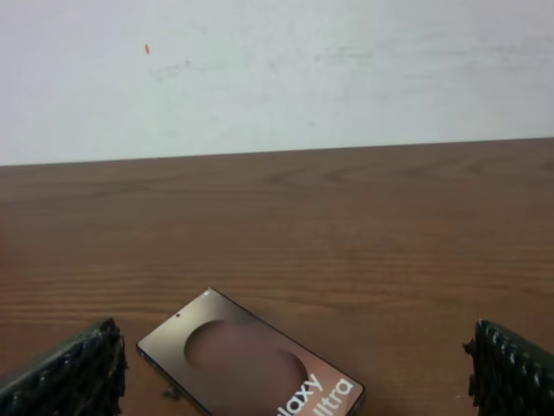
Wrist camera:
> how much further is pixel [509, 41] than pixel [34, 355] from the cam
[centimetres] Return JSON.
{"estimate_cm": 20.4}
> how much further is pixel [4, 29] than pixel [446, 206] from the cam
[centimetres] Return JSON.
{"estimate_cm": 10.5}
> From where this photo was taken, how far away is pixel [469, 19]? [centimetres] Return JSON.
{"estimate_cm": 50.5}
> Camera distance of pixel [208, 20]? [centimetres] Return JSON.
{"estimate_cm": 52.3}
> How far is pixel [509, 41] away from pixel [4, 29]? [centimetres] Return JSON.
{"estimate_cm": 71.5}
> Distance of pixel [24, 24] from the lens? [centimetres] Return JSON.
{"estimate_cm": 54.0}
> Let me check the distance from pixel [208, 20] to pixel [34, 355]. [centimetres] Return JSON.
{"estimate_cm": 44.2}
